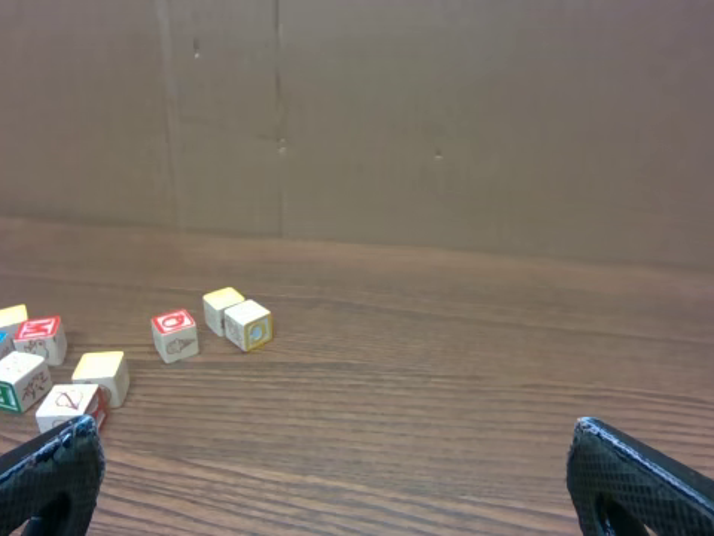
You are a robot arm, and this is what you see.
**Find the distance between the spot at (582, 112) and the camera. Answer in inches. Answer in a sentence.**
The distance between the lens and the spot at (582, 112) is 21.5 inches.

**I need to know: is the spot at (332, 495) nearer the camera than the spot at (476, 411) is? Answer yes or no.**
Yes

**What's the distance from my viewpoint to the spot at (491, 40) (inches)? Answer in a sentence.**
Looking through the camera, the spot at (491, 40) is about 20.7 inches away.

**How far apart are the spot at (582, 112) and the spot at (491, 40) in real space, point to point (inches)? Answer in a sentence.**
The estimated distance from the spot at (491, 40) to the spot at (582, 112) is 5.1 inches.

**So how far away from us is the spot at (589, 441) in this picture (inches)? Answer in a sentence.**
The image puts the spot at (589, 441) at a depth of 3.5 inches.

